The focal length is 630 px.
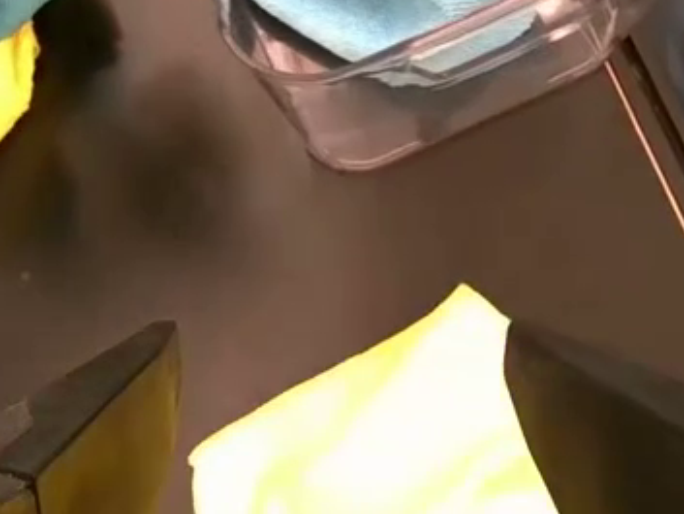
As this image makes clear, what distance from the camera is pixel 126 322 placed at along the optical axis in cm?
27.9

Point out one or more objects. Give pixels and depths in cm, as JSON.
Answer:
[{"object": "yellow cloth", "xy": [380, 478], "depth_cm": 23.6}]

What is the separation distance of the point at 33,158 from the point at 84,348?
0.335ft

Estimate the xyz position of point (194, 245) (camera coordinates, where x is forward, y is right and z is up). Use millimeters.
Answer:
(284, -68, 5)

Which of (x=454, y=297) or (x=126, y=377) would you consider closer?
(x=126, y=377)

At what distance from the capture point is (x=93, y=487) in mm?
71

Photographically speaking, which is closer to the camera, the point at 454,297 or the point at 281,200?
the point at 454,297

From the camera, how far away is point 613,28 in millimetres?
265

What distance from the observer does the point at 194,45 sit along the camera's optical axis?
1.015ft

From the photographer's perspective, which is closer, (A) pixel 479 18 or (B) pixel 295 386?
(A) pixel 479 18

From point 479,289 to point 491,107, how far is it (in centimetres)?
8.3

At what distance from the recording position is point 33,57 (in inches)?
11.92

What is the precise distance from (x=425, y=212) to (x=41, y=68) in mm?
212

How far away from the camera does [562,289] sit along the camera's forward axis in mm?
265

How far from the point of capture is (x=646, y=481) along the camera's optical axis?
7.5 cm

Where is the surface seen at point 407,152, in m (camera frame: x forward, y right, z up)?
(0.285, 0.029, 0.047)

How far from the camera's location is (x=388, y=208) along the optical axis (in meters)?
0.28

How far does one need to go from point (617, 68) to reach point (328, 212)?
142mm
